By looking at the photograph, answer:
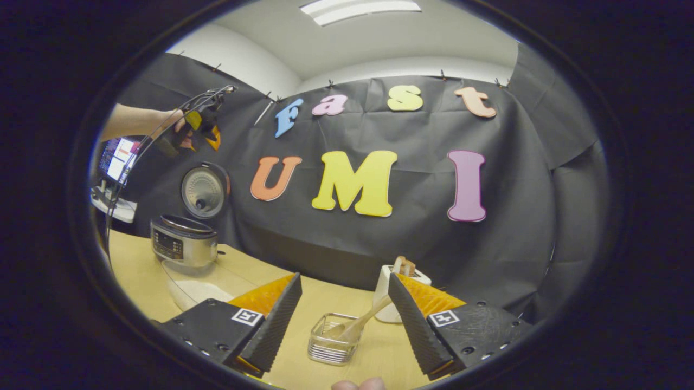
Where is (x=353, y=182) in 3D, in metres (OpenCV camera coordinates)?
(0.036, -0.137, 0.752)

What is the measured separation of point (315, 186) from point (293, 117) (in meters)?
0.694

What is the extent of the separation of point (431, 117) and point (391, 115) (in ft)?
0.692

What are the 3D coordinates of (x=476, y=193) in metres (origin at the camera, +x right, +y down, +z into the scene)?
(0.496, -0.074, 0.534)

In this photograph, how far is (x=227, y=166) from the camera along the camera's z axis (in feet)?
3.457

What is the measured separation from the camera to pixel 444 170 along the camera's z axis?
0.611 meters

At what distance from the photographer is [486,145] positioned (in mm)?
537

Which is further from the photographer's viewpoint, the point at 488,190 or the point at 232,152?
the point at 232,152

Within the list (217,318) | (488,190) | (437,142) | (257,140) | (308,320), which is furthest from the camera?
(257,140)

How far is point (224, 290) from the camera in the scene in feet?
1.273

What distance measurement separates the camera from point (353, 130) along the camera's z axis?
2.748 ft

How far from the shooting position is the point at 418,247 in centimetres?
60.2

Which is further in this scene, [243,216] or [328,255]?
[243,216]

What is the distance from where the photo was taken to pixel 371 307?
498 millimetres

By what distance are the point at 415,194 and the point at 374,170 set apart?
0.207 m

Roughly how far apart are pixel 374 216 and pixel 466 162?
1.505ft

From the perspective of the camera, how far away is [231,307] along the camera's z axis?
0.067 m

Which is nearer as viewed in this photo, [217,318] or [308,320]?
[217,318]

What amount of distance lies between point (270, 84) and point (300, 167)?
1609 mm

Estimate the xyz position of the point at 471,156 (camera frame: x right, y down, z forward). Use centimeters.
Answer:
(51.9, -25.1, 56.1)

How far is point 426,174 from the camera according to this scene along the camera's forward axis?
25.13 inches

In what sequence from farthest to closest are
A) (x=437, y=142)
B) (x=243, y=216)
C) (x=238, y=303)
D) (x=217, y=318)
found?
(x=243, y=216) → (x=437, y=142) → (x=238, y=303) → (x=217, y=318)

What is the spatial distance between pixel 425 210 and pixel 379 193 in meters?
0.197
